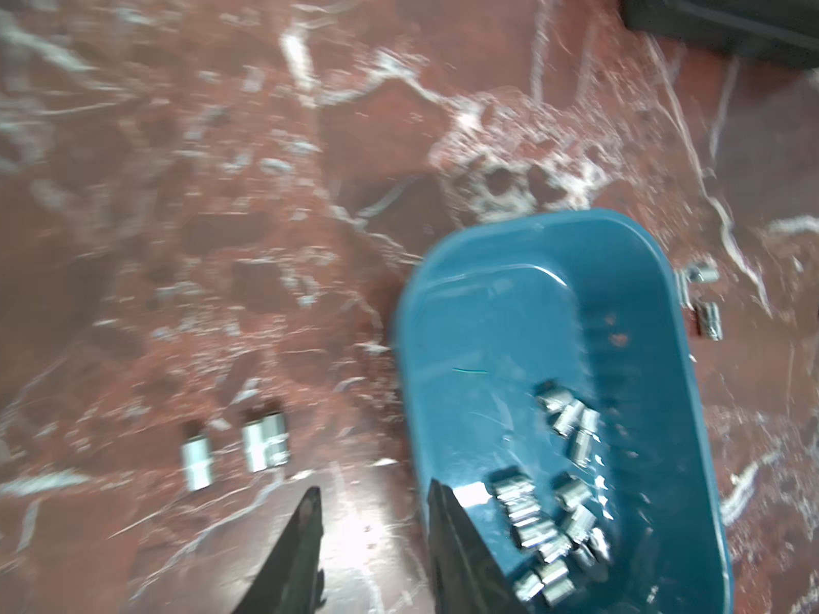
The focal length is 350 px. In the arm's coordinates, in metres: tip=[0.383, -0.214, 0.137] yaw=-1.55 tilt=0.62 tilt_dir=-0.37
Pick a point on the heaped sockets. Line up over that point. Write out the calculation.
Heaped sockets: at (533, 518)
Spot straight below the gripper: (326, 414)
Error right in the image ≈ 0.134 m
Error up in the image ≈ -0.066 m
Image right, in the arm's axes = (cos(yaw), sin(yaw)) = (cos(-1.55), sin(-1.55)) = (0.021, -1.000)
Image up, in the arm's axes = (-sin(yaw), cos(yaw)) = (1.000, 0.021)
Move = error right × image right + error up × image up = 0.134 × (0.021, -1.000) + (-0.066) × (1.000, 0.021) = (-0.063, -0.135) m
Target = tip + move = (0.383, -0.214) + (-0.063, -0.135) = (0.320, -0.349) m
Distance to move = √((-0.063)² + (-0.135)²) = 0.149 m
Lined up already (within 0.02 m)? 0.149 ≥ 0.02, so no
